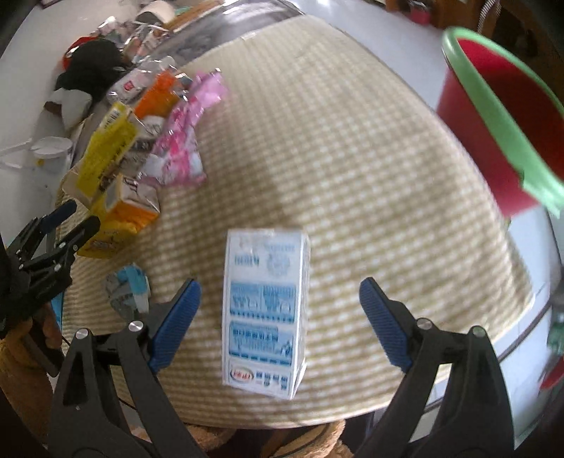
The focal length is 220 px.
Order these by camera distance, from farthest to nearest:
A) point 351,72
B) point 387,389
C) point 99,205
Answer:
point 351,72, point 99,205, point 387,389

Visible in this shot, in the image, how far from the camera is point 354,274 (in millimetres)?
146

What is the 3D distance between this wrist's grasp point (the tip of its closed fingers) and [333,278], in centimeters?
4.3

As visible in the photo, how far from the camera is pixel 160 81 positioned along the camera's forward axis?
0.212 meters

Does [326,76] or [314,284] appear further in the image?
[326,76]

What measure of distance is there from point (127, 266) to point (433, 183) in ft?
0.924

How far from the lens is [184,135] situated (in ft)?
0.660

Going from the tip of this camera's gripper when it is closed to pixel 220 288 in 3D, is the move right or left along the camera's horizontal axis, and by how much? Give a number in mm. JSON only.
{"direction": "left", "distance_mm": 52}

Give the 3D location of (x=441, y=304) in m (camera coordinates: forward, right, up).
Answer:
(0.119, 0.120, -0.062)

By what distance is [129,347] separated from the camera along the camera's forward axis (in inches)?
2.08

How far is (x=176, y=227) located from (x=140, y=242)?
6.2cm

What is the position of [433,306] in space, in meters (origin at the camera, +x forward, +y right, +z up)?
(0.121, 0.112, -0.063)

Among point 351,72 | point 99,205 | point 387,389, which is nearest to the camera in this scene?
point 387,389

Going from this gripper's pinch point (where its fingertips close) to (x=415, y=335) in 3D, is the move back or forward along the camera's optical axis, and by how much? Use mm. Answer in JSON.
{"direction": "back", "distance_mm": 67}

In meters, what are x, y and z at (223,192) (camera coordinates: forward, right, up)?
(0.194, -0.053, 0.026)

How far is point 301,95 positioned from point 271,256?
169 millimetres

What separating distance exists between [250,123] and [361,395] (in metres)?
0.268

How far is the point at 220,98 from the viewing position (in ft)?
0.739

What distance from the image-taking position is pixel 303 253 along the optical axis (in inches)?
4.92

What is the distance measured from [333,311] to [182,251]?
146 millimetres

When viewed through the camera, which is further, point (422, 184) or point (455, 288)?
point (422, 184)

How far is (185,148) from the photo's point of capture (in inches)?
7.92

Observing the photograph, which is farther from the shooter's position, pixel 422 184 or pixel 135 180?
pixel 135 180

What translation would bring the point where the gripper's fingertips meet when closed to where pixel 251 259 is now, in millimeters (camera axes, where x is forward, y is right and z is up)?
(3, -19, 13)

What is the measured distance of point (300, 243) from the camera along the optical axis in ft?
0.411

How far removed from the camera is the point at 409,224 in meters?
0.142

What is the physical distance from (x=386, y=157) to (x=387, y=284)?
101 mm
